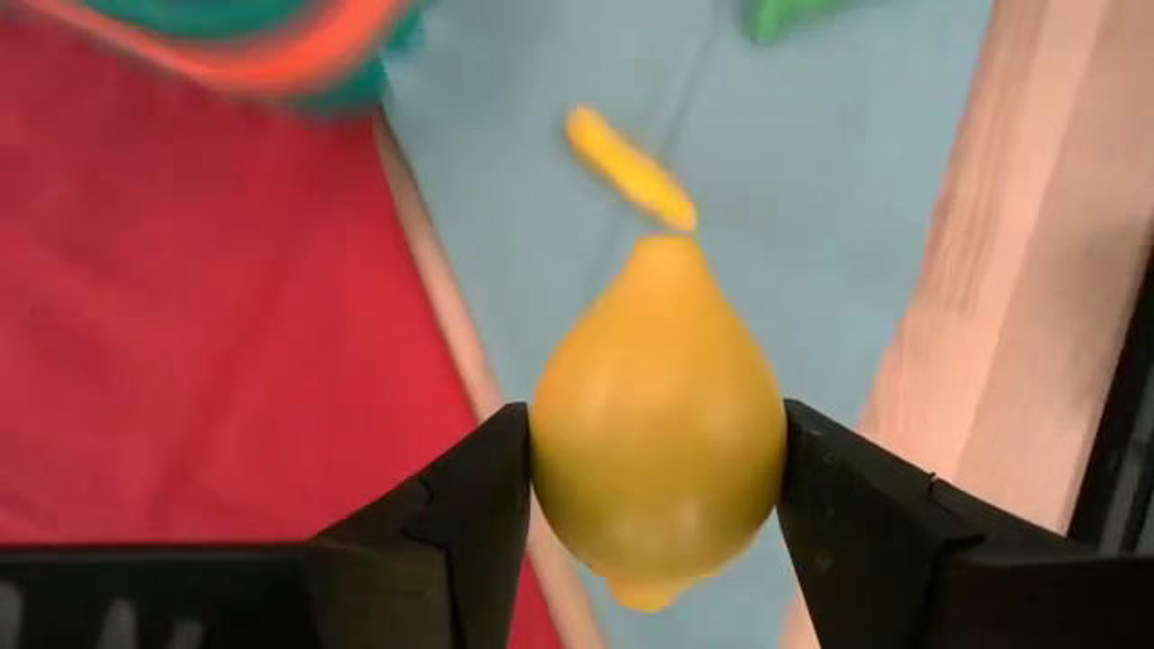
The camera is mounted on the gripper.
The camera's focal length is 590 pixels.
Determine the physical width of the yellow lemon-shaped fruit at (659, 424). 4.3 centimetres.
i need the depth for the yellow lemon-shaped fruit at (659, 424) 8.8 centimetres.
